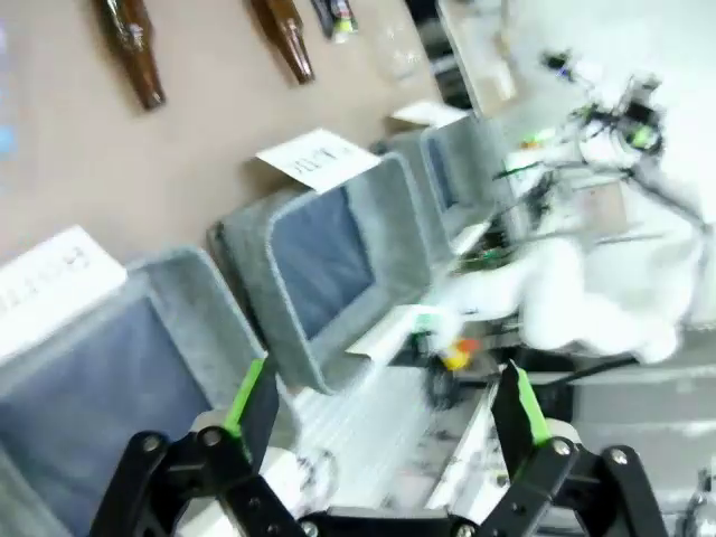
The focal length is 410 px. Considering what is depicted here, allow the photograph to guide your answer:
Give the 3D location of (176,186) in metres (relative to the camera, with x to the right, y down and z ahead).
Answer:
(-0.194, -0.094, 0.398)

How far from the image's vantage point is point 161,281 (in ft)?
1.190

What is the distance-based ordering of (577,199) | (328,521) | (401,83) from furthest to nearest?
(577,199)
(401,83)
(328,521)

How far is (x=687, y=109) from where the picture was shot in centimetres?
193.5

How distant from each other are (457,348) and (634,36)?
2553 mm

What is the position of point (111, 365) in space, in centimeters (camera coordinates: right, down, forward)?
(-23.3, 8.6, 32.9)

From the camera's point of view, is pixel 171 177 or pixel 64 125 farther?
pixel 171 177

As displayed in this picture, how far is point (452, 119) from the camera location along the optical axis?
695 millimetres

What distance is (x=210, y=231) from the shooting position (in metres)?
0.429

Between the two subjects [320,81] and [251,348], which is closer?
[251,348]

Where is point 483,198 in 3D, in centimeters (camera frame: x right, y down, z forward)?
(28.4, -17.1, 87.6)

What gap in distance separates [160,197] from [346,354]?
0.987 ft

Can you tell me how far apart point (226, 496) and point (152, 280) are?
0.330 m

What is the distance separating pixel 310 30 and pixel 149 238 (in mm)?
432

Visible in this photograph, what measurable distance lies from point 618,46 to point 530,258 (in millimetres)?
2388

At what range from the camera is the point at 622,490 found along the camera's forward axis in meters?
0.073

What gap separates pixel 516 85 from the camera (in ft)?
6.881

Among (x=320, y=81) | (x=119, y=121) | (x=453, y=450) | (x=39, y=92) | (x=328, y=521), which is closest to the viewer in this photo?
(x=328, y=521)

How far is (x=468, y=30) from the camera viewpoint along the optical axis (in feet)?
5.425

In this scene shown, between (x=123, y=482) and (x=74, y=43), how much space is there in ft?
1.418

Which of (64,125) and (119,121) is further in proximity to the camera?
(119,121)

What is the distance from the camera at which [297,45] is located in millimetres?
493

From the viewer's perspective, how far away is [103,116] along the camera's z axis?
33.1 cm
